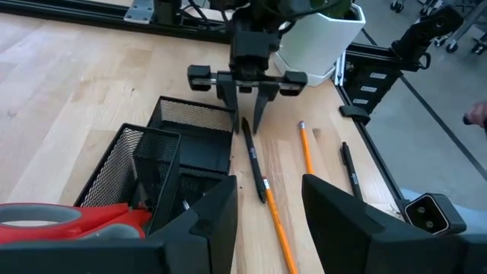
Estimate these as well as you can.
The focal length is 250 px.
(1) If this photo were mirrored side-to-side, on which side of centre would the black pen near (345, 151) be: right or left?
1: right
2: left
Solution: 2
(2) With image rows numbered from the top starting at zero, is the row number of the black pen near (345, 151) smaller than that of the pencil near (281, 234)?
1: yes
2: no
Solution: 1
